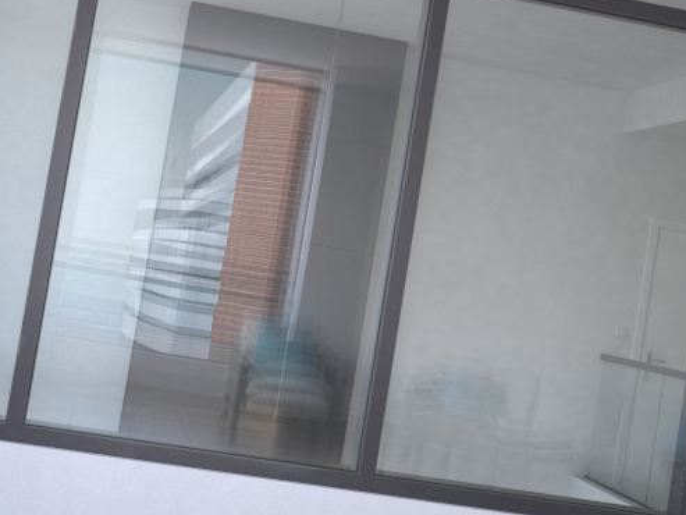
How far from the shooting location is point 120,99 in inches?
167

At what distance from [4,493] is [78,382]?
44 cm

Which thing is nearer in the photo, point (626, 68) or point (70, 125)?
point (70, 125)

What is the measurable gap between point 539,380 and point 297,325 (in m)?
0.91

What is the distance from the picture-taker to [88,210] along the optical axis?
13.9 ft

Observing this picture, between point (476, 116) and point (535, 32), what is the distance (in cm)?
38

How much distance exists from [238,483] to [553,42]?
1947 mm

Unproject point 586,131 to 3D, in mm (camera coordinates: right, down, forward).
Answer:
(890, -463, 4559)

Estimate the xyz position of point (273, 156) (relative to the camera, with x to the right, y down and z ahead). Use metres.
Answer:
(-0.25, -0.36, 4.35)

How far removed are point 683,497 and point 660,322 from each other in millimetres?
648

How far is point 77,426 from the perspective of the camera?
4.22 meters

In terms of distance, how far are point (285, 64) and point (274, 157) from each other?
33 cm

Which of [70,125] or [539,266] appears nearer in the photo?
[70,125]

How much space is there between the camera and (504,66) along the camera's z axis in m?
4.50

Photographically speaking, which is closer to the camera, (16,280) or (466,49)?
(16,280)

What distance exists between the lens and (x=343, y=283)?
4390 mm

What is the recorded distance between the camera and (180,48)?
168 inches

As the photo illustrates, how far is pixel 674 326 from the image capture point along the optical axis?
462 centimetres

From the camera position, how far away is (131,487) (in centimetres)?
419

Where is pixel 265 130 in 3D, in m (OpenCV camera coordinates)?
(-0.28, -0.45, 4.34)

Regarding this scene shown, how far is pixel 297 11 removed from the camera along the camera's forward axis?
14.3 feet
